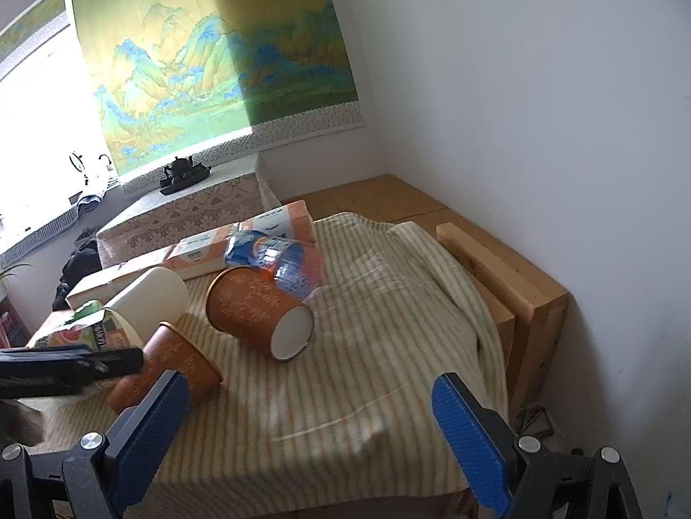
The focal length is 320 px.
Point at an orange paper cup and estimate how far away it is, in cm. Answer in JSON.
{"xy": [245, 305], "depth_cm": 27.1}
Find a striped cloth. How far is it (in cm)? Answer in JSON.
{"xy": [338, 423], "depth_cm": 21.1}
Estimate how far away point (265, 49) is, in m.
1.388
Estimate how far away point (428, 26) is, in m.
0.796
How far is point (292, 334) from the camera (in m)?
0.270
